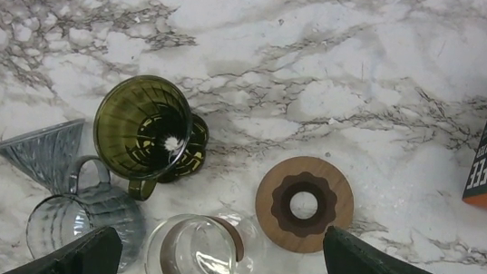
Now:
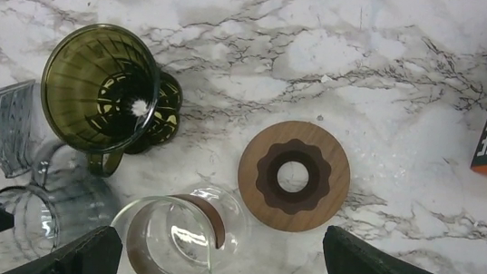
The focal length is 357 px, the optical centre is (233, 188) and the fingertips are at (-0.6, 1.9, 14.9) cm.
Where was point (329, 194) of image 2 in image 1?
[335, 220]
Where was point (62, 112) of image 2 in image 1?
[108, 146]
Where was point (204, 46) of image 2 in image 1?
[228, 93]
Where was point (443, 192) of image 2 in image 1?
[439, 221]
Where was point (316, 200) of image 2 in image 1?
[323, 225]
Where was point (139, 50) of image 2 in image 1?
[175, 96]
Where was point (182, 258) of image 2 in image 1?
out of view
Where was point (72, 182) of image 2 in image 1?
[108, 198]
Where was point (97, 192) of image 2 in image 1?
[128, 210]
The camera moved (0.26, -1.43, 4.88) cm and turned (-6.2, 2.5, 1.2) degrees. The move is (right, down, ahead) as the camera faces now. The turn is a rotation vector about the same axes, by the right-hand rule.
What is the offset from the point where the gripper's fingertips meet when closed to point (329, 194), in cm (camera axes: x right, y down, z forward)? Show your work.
Match in image 1: (335, 220)
Lens distortion: small
Corrected for the turn = (335, 220) rotated by (6.2, -2.5, -1.2) degrees = (318, 179)
Parallax in y = 179 − 194 = -15 px
Pixels from centre = 179 − 188 = -9 px
Depth = (focal length × move down − pixels from centre × move ahead) / parallax = (357 × (-1.43) − (-9) × 4.88) / (-15) = (-510.51 − (-43.92)) / (-15) = -466.59 / (-15) = 31.1 cm
Right of the camera = (x − centre x) × depth / focal length = (329 − 233) × 31.1 / 357 = 8.4 cm
Down from the camera = (y − centre y) × depth / focal length = (194 − 188) × 31.1 / 357 = 0.5 cm
From the fingertips = (right, down, depth) − fingertips = (8.4, 0.5, 31.1) − (-0.6, 1.9, 14.9) = (9.0, -1.4, 16.2) cm
Between the fingers? no
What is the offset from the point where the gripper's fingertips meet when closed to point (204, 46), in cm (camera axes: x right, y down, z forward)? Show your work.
Match in image 1: (228, 93)
Lens distortion: small
Corrected for the turn = (228, 93) rotated by (6.2, -2.5, -1.2) degrees = (209, 50)
Parallax in x = 209 − 204 = 5 px, too small to triangulate
Depth ≈ 35.8 cm
Right of the camera = (x − centre x) × depth / focal length = (204 − 233) × 35.8 / 357 = -2.9 cm
Down from the camera = (y − centre y) × depth / focal length = (46 − 188) × 35.8 / 357 = -14.2 cm
From the fingertips = (right, down, depth) − fingertips = (-2.9, -14.2, 35.8) − (-0.6, 1.9, 14.9) = (-2.3, -16.1, 20.9) cm
Between the fingers? no
